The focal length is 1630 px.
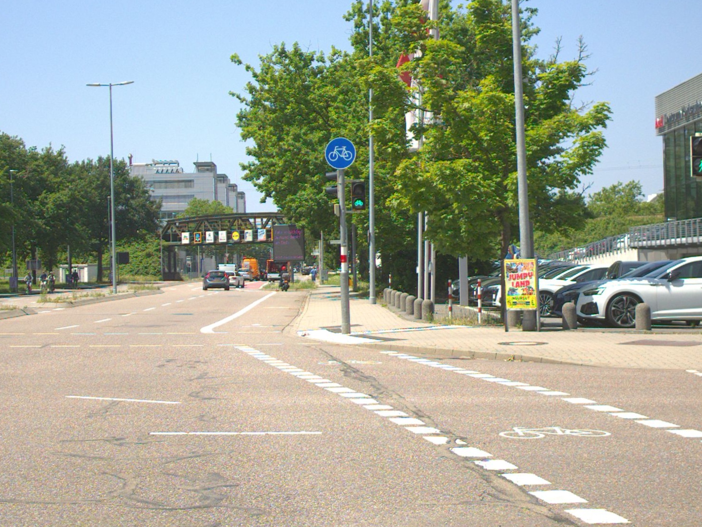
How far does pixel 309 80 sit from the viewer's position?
64.1 m

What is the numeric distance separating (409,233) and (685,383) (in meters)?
36.6

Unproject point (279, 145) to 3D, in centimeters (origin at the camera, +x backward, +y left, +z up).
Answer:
(-6266, 276, 449)

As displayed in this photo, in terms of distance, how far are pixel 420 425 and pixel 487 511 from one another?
4337 millimetres

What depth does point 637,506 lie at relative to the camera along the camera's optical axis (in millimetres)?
9590

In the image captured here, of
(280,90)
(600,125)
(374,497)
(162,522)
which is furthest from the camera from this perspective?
(280,90)

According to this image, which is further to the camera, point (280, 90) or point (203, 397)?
point (280, 90)

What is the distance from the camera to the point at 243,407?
15.6 meters

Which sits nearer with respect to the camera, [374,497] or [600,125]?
[374,497]

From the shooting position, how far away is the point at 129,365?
2200cm

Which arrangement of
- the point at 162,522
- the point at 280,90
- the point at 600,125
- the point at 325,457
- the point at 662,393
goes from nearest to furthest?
the point at 162,522, the point at 325,457, the point at 662,393, the point at 600,125, the point at 280,90

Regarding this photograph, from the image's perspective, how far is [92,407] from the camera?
1567 cm

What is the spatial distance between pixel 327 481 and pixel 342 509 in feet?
3.62

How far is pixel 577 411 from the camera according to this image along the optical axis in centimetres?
1494

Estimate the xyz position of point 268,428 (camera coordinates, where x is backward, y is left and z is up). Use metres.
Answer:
(-13.74, 0.69, -1.38)

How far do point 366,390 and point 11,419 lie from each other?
435 centimetres

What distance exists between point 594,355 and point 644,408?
7.67 m

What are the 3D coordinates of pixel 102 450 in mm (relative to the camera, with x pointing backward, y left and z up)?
(-12201, 1863, -1393)

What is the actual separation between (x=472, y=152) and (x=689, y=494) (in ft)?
80.7

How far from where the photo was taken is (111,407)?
618 inches

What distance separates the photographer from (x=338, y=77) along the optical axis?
64441 millimetres

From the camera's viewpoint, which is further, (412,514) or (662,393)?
(662,393)

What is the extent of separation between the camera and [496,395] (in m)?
16.6
